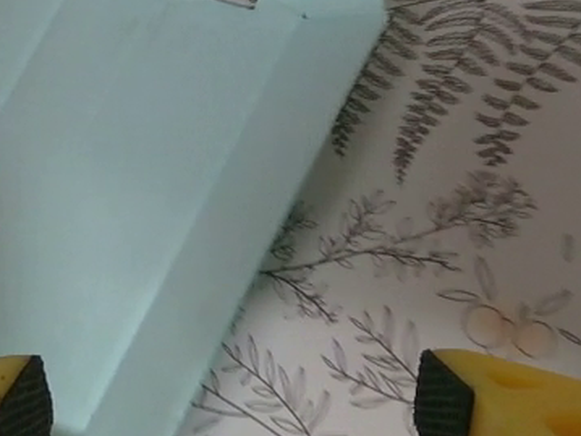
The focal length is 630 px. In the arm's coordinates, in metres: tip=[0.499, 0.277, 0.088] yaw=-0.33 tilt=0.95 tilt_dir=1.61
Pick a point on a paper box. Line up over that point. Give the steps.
Paper box: pixel (47, 125)
Spot straight below the gripper: (363, 395)
Gap right in the picture ≈ -0.104 m
Gap up in the picture ≈ 0.092 m
Picture right, in the arm's axes = (cos(yaw), sin(yaw)) = (cos(-0.33), sin(-0.33)) = (0.946, -0.324)
Picture up, in the arm's axes = (-sin(yaw), cos(yaw)) = (0.324, 0.946)
Move = gap right × picture right + gap up × picture up = -0.104 × (0.946, -0.324) + 0.092 × (0.324, 0.946) = (-0.069, 0.121) m
Goal = tip + move = (0.499, 0.277) + (-0.069, 0.121) = (0.430, 0.398) m
Distance to move = √((-0.069)² + 0.121²) = 0.139 m
Already lined up (within 0.02 m)? 0.139 ≥ 0.02, so no
